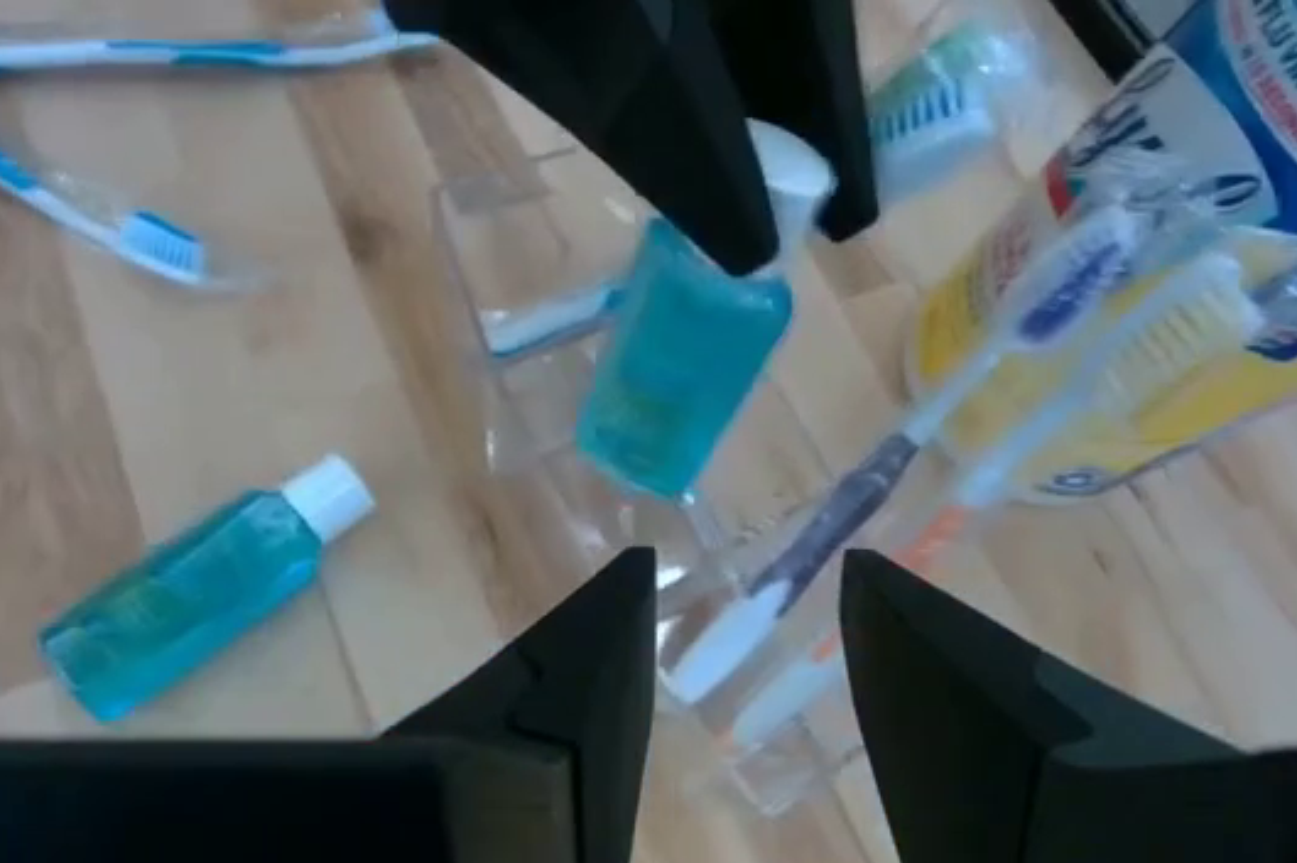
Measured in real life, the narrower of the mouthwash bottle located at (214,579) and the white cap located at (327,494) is the white cap.
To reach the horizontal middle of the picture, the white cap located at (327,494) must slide right.
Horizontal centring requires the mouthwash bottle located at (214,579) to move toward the right.
